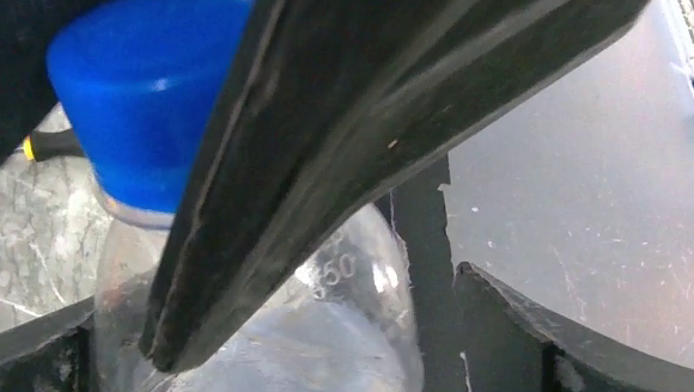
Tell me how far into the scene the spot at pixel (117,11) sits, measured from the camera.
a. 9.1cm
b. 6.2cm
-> b. 6.2cm
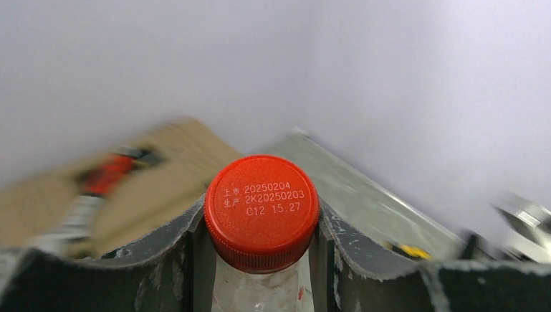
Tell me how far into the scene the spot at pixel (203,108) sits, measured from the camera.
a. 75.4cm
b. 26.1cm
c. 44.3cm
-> a. 75.4cm
